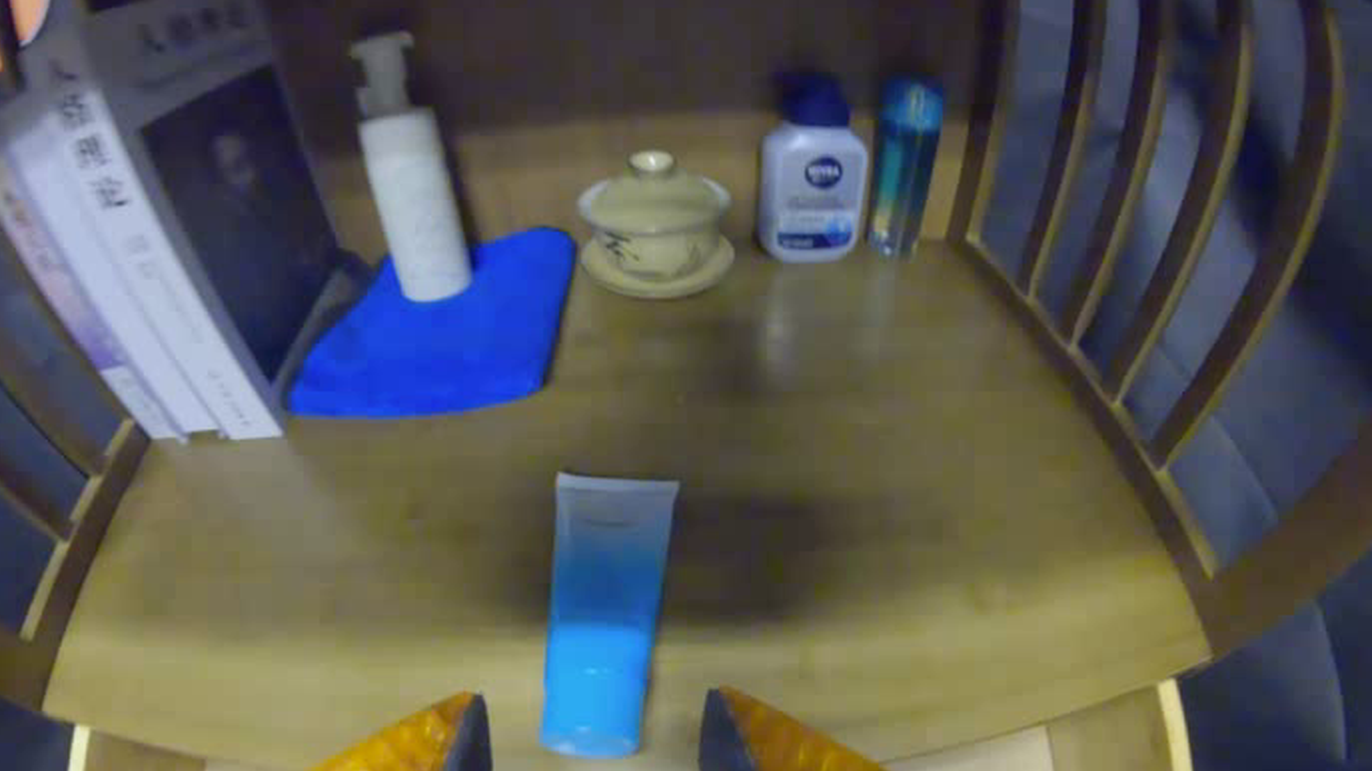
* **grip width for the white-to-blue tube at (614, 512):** 3.5 cm.
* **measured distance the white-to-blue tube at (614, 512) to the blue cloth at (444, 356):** 13.0 cm.
